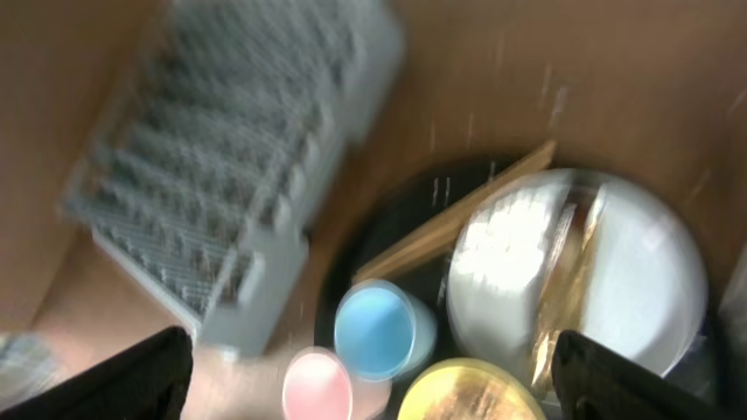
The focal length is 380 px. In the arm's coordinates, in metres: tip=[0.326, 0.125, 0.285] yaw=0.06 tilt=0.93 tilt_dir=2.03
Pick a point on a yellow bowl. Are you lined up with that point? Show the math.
Yellow bowl: pixel (462, 390)
Where the gripper would land if lowered vertically: (522, 363)
Error right in the image ≈ -0.049 m
Error up in the image ≈ -0.022 m
Image right, in the arm's axes = (cos(yaw), sin(yaw)) = (cos(0.06), sin(0.06)) = (0.998, 0.060)
Image up, in the arm's axes = (-sin(yaw), cos(yaw)) = (-0.060, 0.998)
Move = error right × image right + error up × image up = -0.049 × (0.998, 0.060) + (-0.022) × (-0.060, 0.998) = (-0.048, -0.025) m
Target = tip + move = (0.326, 0.125) + (-0.048, -0.025) = (0.278, 0.100) m
Distance to move = √((-0.048)² + (-0.025)²) = 0.054 m
Lined up (within 0.02 m)? 0.054 ≥ 0.02, so no
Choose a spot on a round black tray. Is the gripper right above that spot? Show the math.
Round black tray: pixel (437, 190)
Where the gripper would land if lowered vertically: (522, 363)
Error right in the image ≈ -0.064 m
Error up in the image ≈ 0.178 m
Image right, in the arm's axes = (cos(yaw), sin(yaw)) = (cos(0.06), sin(0.06)) = (0.998, 0.060)
Image up, in the arm's axes = (-sin(yaw), cos(yaw)) = (-0.060, 0.998)
Move = error right × image right + error up × image up = -0.064 × (0.998, 0.060) + 0.178 × (-0.060, 0.998) = (-0.075, 0.174) m
Target = tip + move = (0.326, 0.125) + (-0.075, 0.174) = (0.251, 0.299) m
Distance to move = √((-0.075)² + 0.174²) = 0.189 m
Lined up (within 0.02 m)? 0.189 ≥ 0.02, so no
